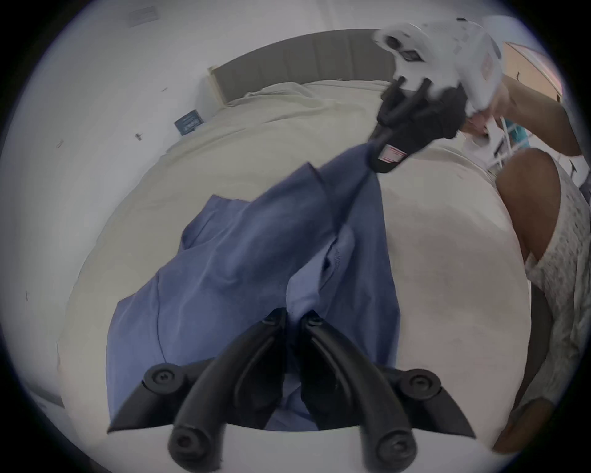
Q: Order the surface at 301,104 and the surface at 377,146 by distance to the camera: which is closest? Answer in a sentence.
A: Of the surface at 377,146 and the surface at 301,104, the one nearer the lens is the surface at 377,146.
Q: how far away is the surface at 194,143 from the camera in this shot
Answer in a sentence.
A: The z-distance from the camera to the surface at 194,143 is 19.4in.
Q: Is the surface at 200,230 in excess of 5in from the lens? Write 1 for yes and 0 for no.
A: 1
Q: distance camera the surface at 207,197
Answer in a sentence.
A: The surface at 207,197 appears at a camera distance of 10.0in.
